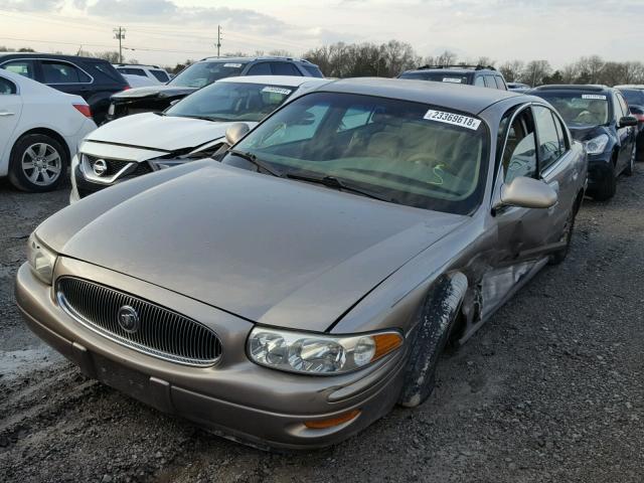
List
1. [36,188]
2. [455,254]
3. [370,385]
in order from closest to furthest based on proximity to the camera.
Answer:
[370,385] → [455,254] → [36,188]

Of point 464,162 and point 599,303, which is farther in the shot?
point 599,303

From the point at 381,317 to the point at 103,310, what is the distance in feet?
3.81

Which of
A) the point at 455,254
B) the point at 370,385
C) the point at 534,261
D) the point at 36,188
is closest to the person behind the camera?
the point at 370,385

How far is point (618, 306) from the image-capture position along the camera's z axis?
15.5 ft

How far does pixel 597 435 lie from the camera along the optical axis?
297 cm

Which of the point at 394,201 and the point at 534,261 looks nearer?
the point at 394,201

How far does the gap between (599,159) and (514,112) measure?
5.01 m

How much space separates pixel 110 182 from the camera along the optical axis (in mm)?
5508

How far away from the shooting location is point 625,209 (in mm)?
8242

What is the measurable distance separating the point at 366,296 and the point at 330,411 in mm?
467

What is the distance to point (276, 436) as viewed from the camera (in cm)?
225

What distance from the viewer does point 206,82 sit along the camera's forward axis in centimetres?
964

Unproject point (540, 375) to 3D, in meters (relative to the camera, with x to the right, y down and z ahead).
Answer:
(1.30, 0.80, 3.54)

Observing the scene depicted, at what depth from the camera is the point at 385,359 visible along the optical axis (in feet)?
7.80

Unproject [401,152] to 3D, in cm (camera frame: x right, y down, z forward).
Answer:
(47, -53, 353)

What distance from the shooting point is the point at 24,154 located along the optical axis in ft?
23.2

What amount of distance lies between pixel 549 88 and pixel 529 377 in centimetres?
780

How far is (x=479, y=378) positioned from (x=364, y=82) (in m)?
2.16

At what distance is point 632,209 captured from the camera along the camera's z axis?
8.25 metres

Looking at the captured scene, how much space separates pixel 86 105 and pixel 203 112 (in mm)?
1899

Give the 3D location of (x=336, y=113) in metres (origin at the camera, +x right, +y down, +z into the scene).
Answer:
(0.10, -0.85, 3.93)

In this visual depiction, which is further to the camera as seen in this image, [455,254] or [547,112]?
[547,112]
